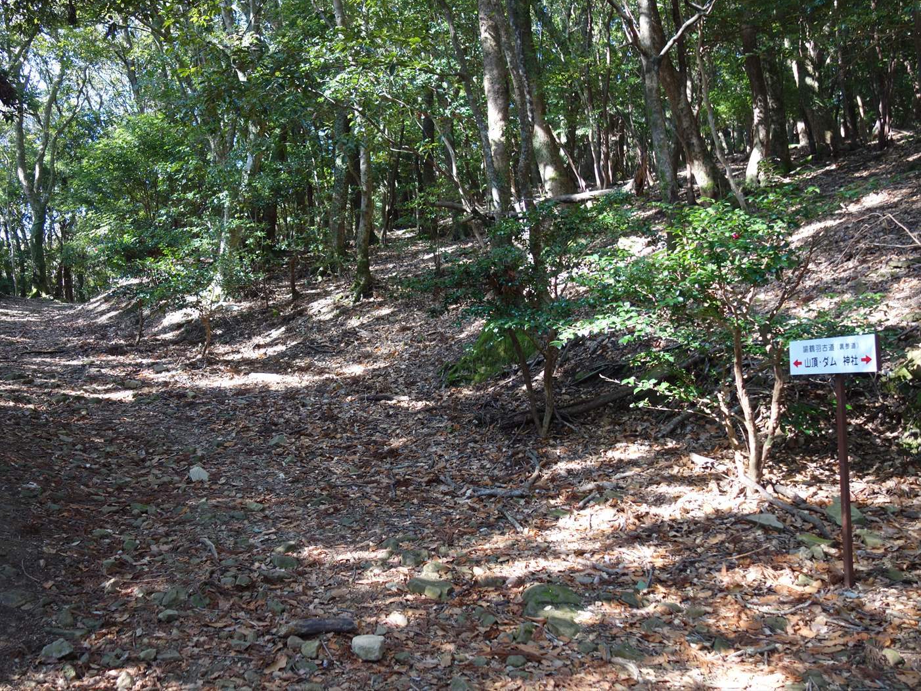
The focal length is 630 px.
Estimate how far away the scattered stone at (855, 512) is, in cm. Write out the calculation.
Opposite edges: (824, 512), (861, 512)
Actual size ~ 27.6 cm
Size in the image = 861 - 824 = 37 px
Distance = focal length * actual size / size in the image = 630 * 27.6 / 37 = 469.9 cm
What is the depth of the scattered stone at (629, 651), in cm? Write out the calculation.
Opposite edges: (610, 648), (644, 655)
Actual size ~ 20.2 cm
Size in the image = sqrt((644 - 610)**2 + (655 - 648)**2) = 35 px
Distance = focal length * actual size / size in the image = 630 * 20.2 / 35 = 363.6 cm
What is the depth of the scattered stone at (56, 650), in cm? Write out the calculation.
Opposite edges: (40, 659), (71, 643)
Actual size ~ 20.1 cm
Size in the image = sqrt((71 - 40)**2 + (659 - 643)**2) = 35 px
Distance = focal length * actual size / size in the image = 630 * 20.1 / 35 = 361.8 cm
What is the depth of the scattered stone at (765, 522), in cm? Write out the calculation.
Opposite edges: (746, 515), (784, 526)
Actual size ~ 30.1 cm
Size in the image = sqrt((784 - 746)**2 + (526 - 515)**2) = 40 px
Distance = focal length * actual size / size in the image = 630 * 30.1 / 40 = 474.1 cm
